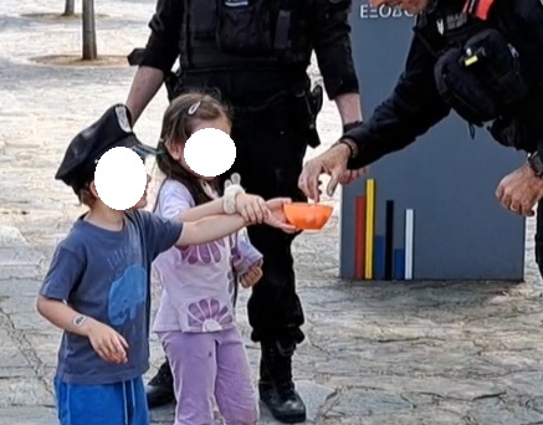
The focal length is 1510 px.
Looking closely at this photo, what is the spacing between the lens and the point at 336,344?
697cm

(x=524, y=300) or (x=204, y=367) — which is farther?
(x=524, y=300)

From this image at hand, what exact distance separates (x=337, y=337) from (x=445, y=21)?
329 centimetres

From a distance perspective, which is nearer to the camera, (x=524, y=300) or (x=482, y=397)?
(x=482, y=397)

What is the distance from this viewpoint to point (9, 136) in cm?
1390

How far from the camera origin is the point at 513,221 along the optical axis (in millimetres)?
8267

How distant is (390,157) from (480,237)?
686 mm

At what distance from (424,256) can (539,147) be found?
14.5ft

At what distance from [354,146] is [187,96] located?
1.81 feet

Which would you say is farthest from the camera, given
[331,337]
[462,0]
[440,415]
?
[331,337]

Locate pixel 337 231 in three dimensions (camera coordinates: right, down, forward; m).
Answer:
(0.41, 0.12, 9.61)

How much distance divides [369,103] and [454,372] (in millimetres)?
1970

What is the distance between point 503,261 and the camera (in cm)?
829

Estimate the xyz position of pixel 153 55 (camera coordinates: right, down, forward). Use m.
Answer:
(-0.46, -0.61, 5.89)

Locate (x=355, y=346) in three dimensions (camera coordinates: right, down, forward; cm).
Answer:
(38, 61, 695)

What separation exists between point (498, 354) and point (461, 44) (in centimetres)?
319

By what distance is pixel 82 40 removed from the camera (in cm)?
2241

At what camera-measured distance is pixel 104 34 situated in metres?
25.5

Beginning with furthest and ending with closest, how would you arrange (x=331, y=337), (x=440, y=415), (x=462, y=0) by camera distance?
1. (x=331, y=337)
2. (x=440, y=415)
3. (x=462, y=0)

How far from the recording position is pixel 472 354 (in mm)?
6839

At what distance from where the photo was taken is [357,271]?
826 cm

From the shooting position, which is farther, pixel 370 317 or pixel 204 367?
pixel 370 317

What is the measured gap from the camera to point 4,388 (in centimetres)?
621
